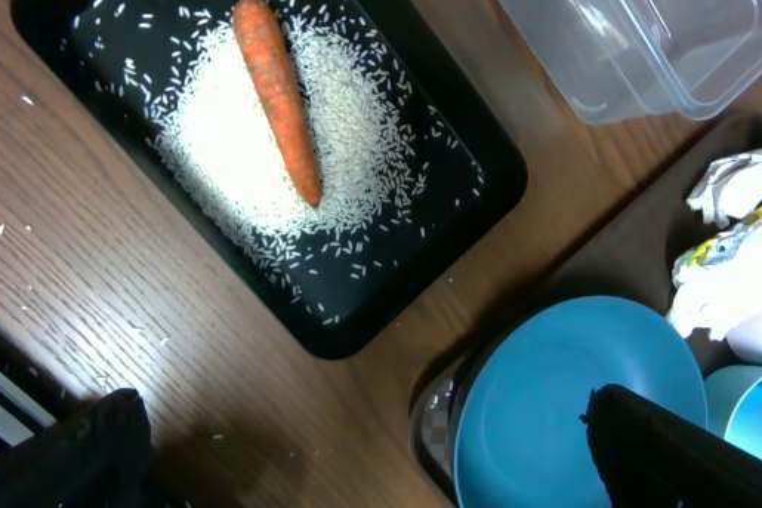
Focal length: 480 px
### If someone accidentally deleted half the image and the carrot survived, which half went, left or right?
Right.

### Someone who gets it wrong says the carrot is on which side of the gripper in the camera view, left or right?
Right.

